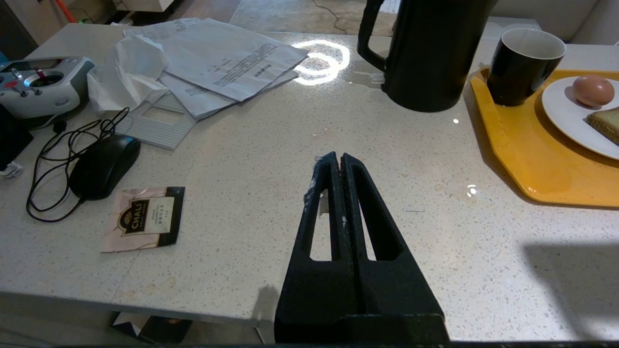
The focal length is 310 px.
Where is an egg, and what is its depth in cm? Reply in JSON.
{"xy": [594, 91], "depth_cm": 48.9}
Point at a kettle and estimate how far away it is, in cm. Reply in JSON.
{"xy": [439, 25], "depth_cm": 42.4}
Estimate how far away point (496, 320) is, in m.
0.325
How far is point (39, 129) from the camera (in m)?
0.526
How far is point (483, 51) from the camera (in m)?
0.641
